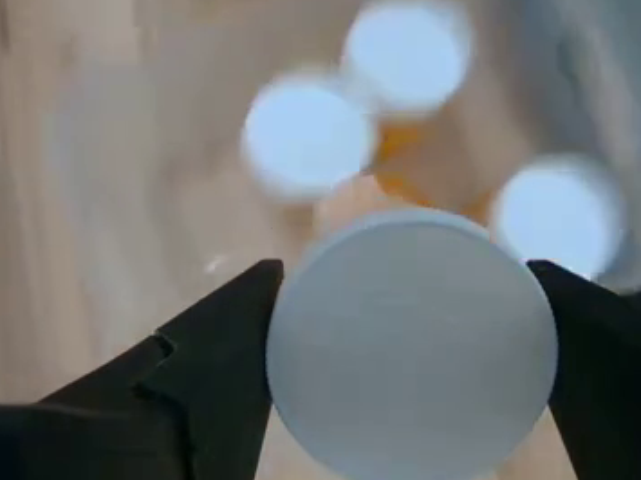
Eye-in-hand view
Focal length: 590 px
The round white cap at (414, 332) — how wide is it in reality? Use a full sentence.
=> The span of the round white cap at (414, 332) from edge to edge is 4.2 centimetres.
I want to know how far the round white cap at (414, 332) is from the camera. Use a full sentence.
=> Measured from the camera, the round white cap at (414, 332) is 8.4 centimetres away.
